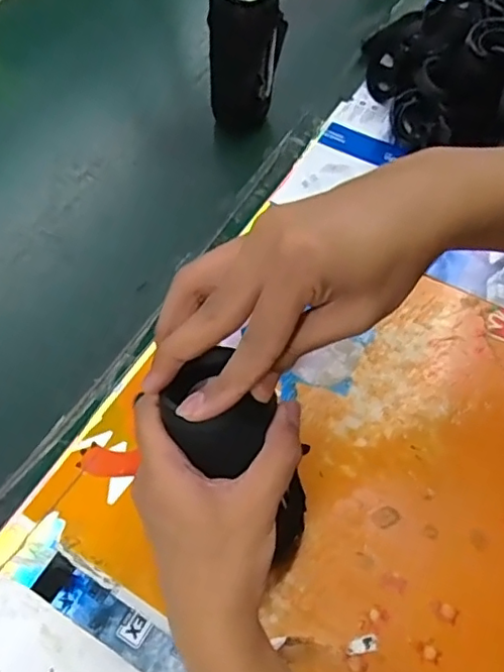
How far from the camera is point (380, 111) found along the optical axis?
68.8cm

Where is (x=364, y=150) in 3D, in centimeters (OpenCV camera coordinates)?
(12.1, -20.0, 66.8)

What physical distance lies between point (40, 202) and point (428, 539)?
507mm

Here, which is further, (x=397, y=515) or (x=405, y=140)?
(x=405, y=140)

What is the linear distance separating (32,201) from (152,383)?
402 millimetres

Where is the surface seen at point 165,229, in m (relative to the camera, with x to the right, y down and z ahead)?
(-0.088, -0.107, 0.609)

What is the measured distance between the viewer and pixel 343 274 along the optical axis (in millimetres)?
294

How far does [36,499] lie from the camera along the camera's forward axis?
451 mm

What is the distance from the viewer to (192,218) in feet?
2.012

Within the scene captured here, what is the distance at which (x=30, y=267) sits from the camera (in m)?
0.597

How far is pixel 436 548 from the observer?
0.433 m

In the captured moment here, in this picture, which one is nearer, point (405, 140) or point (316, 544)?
point (316, 544)

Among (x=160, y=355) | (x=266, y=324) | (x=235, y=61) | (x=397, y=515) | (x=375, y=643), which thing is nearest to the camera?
(x=266, y=324)

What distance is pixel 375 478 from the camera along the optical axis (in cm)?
46.2

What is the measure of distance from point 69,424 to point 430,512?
29.2 centimetres

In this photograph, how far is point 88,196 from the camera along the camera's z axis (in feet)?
2.114

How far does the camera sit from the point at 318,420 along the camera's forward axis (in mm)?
488

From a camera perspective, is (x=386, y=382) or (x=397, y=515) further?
(x=386, y=382)

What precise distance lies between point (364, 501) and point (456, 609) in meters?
0.094

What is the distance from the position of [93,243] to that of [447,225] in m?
0.400

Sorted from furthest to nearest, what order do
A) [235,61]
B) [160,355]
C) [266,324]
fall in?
[235,61]
[160,355]
[266,324]

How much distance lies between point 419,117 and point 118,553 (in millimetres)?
521

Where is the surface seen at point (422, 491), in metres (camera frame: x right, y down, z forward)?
(0.129, 0.118, 0.454)
